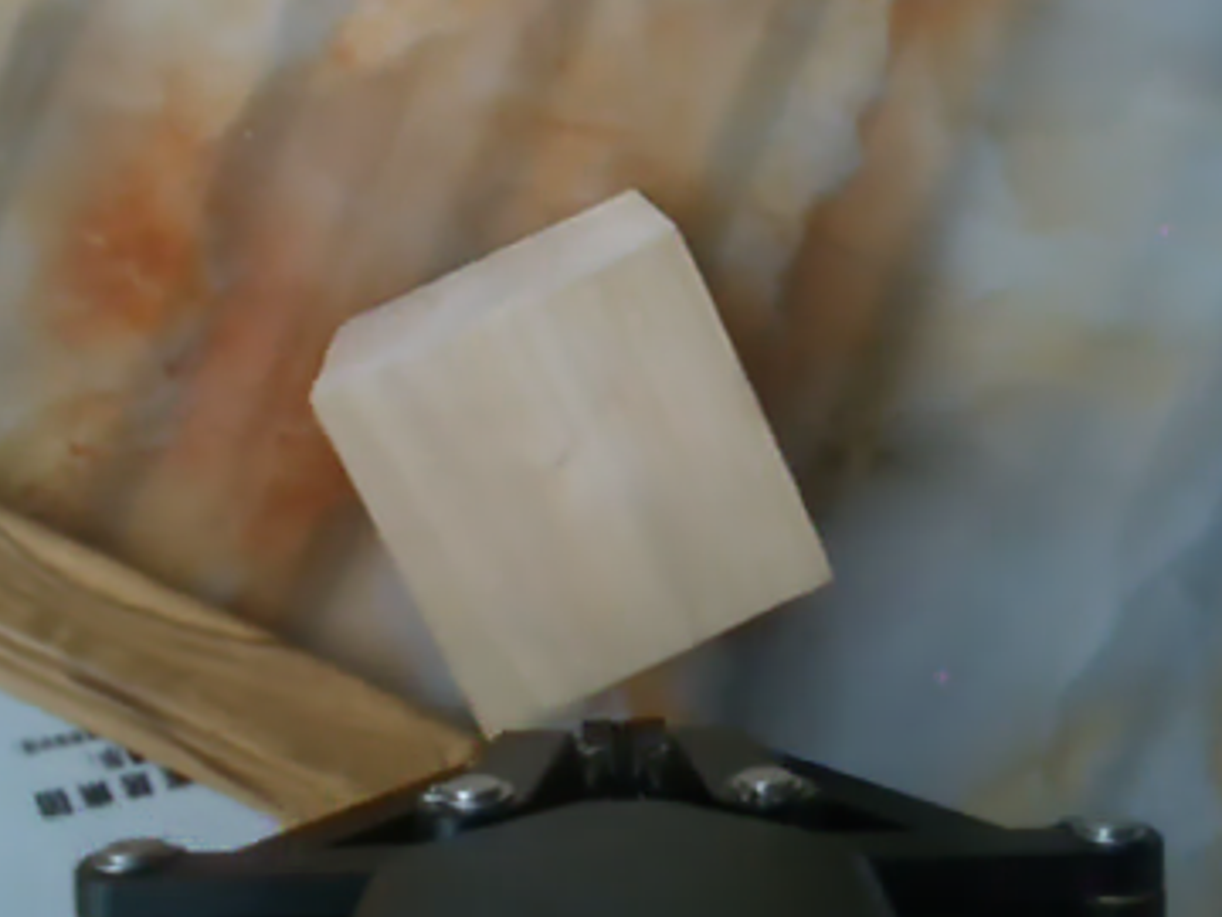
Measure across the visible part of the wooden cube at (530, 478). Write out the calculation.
Real size ~ 5.8 cm
Endpoints: (391, 545), (744, 378)
Size in pixels = sqrt((744 - 391)**2 + (545 - 378)**2) = 391 px
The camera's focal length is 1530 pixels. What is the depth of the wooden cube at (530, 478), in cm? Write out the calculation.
Depth = focal length * real size / size in pixels = 1530 * 5.8 / 391 = 22.7 cm
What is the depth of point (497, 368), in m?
0.223
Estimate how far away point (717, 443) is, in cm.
22.9
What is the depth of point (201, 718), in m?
0.263
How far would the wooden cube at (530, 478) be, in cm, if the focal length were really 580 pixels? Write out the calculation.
Depth = focal length * real size / size in pixels = 580 * 5.8 / 391 = 8.6 cm
